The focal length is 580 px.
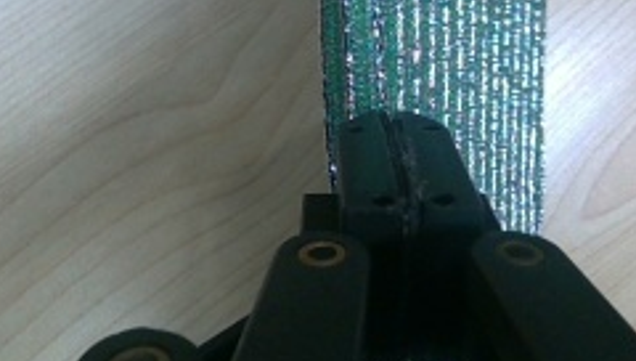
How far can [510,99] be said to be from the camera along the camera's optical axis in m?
0.153

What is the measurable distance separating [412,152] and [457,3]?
0.178 ft

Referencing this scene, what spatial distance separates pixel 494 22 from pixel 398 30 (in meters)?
0.033

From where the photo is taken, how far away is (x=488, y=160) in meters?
0.153

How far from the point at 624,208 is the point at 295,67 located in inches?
5.29

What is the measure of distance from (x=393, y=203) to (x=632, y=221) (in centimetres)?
17.0

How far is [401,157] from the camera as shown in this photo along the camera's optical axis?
0.325 feet

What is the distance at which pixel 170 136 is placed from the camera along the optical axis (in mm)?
183

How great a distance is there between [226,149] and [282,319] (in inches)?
5.05

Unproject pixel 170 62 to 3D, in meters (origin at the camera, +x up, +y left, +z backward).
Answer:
(0.037, 0.046, -0.181)

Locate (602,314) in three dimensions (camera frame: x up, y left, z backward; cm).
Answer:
(-1.5, -3.1, -6.3)

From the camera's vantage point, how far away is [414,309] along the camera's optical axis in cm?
8.5

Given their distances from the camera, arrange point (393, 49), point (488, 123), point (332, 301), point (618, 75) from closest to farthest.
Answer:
1. point (332, 301)
2. point (393, 49)
3. point (488, 123)
4. point (618, 75)

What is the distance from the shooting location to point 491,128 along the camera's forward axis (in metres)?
0.151

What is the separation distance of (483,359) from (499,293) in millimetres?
13

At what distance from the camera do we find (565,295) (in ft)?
0.216

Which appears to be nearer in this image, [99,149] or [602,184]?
[99,149]

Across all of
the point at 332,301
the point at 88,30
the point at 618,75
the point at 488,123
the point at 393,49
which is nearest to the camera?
the point at 332,301

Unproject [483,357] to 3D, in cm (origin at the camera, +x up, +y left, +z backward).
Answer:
(-2.3, -2.1, -7.5)

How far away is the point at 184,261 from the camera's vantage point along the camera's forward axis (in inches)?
7.40

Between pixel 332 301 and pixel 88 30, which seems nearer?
pixel 332 301

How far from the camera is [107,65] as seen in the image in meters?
0.178

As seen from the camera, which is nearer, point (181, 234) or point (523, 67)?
point (523, 67)
